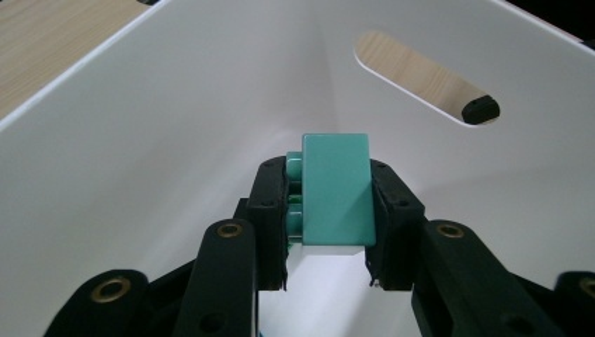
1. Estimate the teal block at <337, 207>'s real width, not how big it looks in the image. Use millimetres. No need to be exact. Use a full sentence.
The teal block at <337, 207> is roughly 21 millimetres across.
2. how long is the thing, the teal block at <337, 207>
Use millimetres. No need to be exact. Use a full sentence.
The physical length of the teal block at <337, 207> comes to roughly 36 millimetres.
